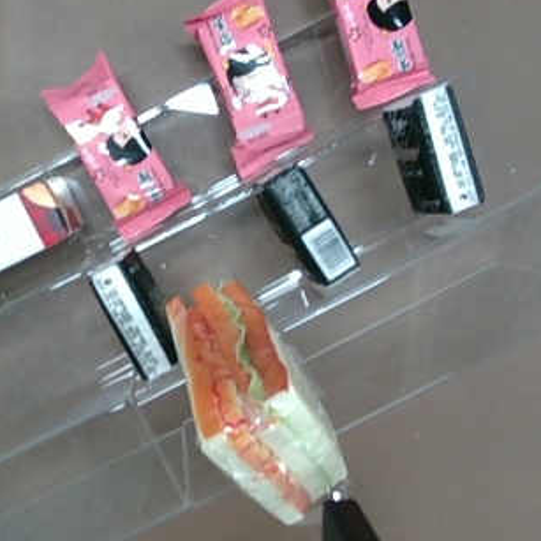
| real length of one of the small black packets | 73 millimeters. |
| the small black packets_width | 32 millimeters. |
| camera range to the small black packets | 401 millimeters. |
